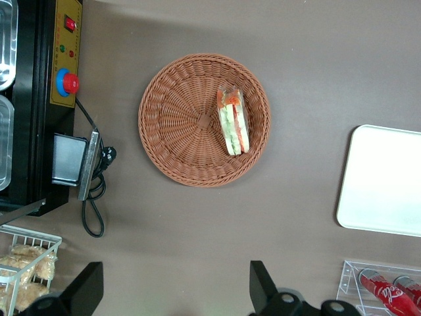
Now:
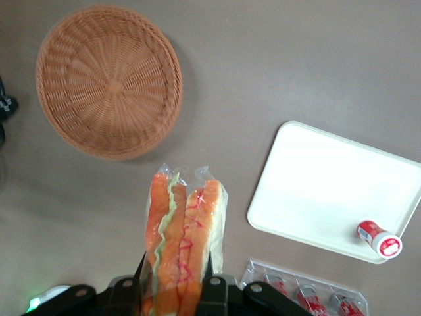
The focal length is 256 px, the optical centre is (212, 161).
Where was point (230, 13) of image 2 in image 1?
[293, 42]
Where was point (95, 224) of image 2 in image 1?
[195, 252]
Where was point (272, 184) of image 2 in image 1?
[353, 183]
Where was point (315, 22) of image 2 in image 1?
[367, 36]
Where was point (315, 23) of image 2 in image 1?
[367, 37]
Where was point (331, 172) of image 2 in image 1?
[405, 163]
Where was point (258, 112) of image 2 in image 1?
[330, 122]
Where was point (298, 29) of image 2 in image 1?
[354, 45]
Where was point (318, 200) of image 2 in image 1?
[397, 191]
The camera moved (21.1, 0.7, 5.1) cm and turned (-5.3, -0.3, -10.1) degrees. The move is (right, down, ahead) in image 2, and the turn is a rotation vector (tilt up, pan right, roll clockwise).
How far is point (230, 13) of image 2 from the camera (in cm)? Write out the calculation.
Match in image 1: (293, 42)
Lens distortion: small
Without the rotation = (293, 42) rotated by (5.3, 0.3, 10.1) degrees = (321, 29)
Disparity in x = 321 − 230 = 91 px
Pixels from centre = 321 − 212 = 109 px
Depth = (focal length × move right − pixels from centre × move ahead) ÷ disparity = (256 × 21.1 − 109 × 5.1) ÷ 91 = (5401.6 − 555.9) ÷ 91 = 4845.7 ÷ 91 = 53.2 cm
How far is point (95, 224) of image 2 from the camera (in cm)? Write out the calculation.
Match in image 1: (195, 252)
Lens distortion: small
Without the rotation = (195, 252) rotated by (5.3, 0.3, 10.1) degrees = (184, 222)
Disparity in x = 184 − 95 = 89 px
Pixels from centre = 184 − 212 = -28 px
Depth = (focal length × move right − pixels from centre × move ahead) ÷ disparity = (256 × 21.1 − (-28) × 5.1) ÷ 89 = (5401.6 − (-142.8)) ÷ 89 = 5544.4 ÷ 89 = 62.3 cm
